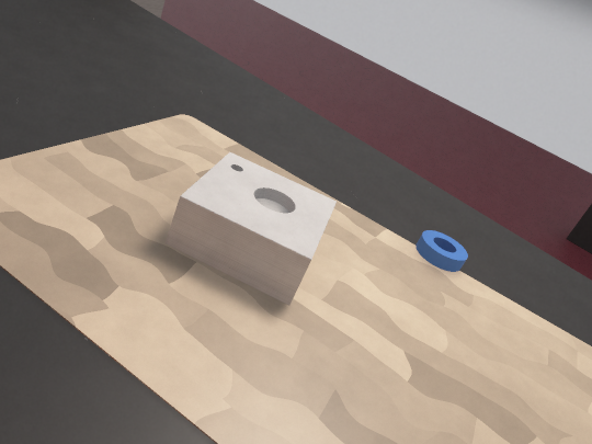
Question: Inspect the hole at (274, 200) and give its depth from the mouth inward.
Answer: 0.014 m

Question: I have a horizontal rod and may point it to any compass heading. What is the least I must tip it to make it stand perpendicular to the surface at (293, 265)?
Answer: 0 deg

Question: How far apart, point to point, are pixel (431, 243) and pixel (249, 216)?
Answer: 0.296 m

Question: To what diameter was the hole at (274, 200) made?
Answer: 0.048 m

